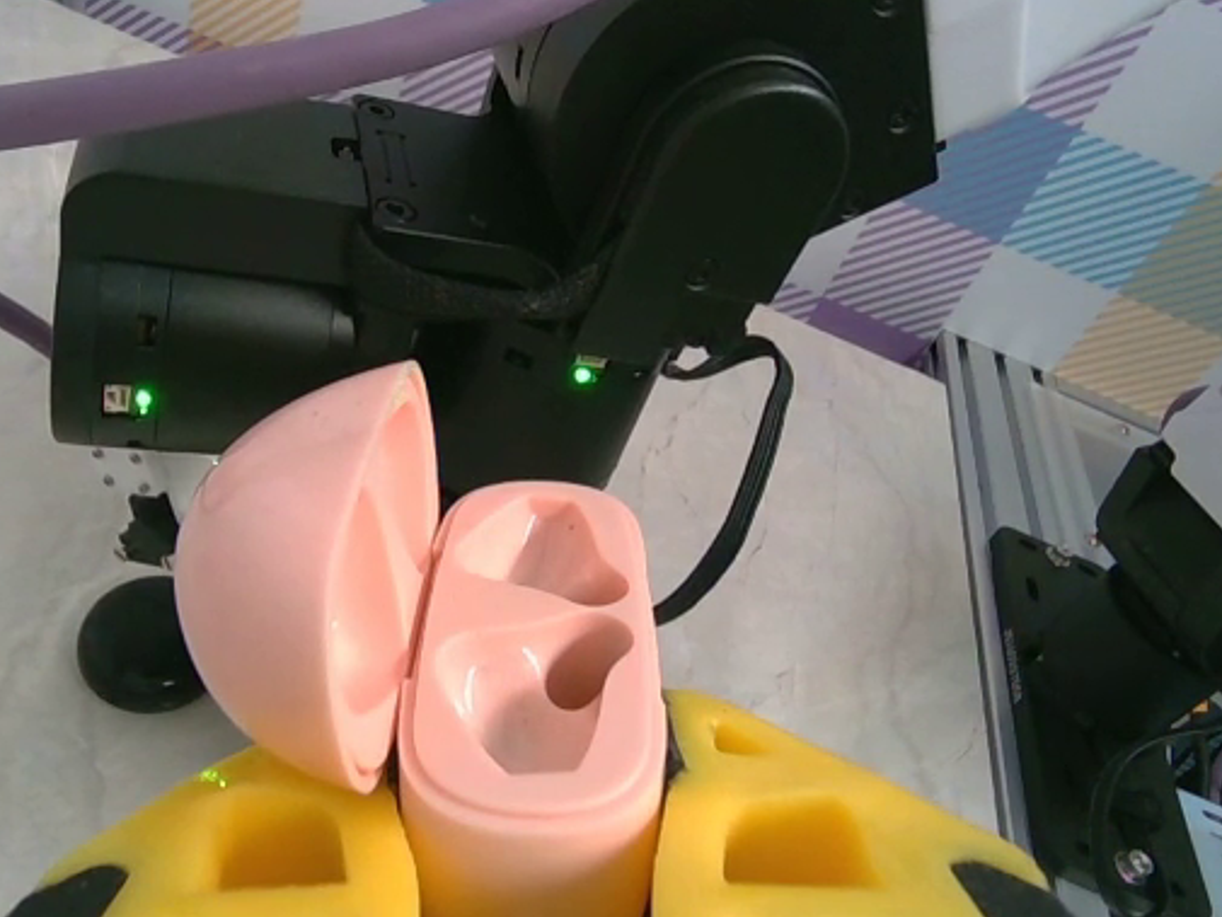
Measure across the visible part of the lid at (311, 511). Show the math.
Real size: about 3.1 cm
Endpoints: (264, 749), (337, 383)
Size in pixels = sqrt((337 - 264)^2 + (749 - 383)^2) = 373 px
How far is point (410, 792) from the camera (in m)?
0.065
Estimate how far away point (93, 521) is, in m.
0.363
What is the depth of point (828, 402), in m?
0.580
